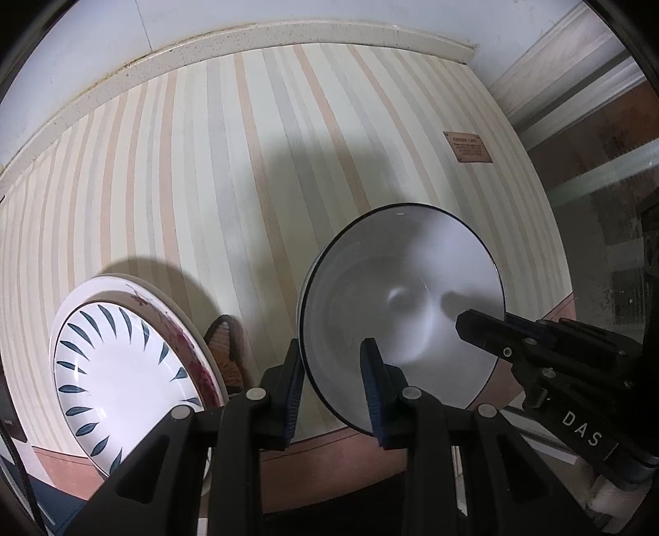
Find the striped cloth. Give the pixel, then the depth in cm. Answer: (247, 186), 21.7 centimetres
Roughly how far is the spot at (187, 457) from the spot at (387, 347) in the actual scene? Answer: ~13.0 centimetres
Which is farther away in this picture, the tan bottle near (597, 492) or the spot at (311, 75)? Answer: I can't see the tan bottle here.
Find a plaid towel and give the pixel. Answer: I don't see any plaid towel in this image.
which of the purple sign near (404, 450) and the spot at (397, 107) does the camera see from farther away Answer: No purple sign in view, so I can't say.
